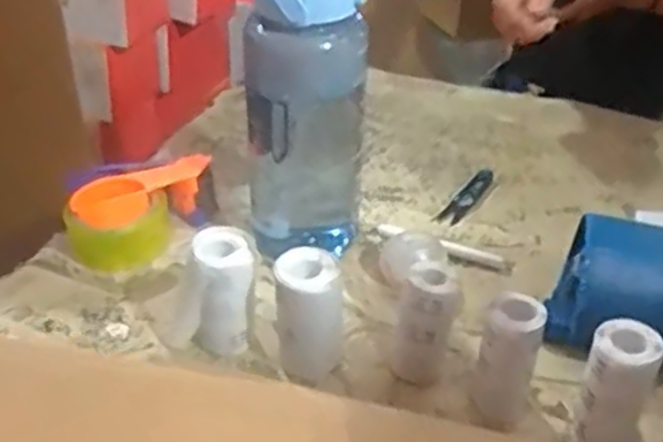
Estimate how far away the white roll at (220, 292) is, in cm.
70.4
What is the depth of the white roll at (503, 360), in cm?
62.7
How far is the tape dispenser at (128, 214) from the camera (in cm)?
83.9
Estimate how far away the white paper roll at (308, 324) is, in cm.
67.3
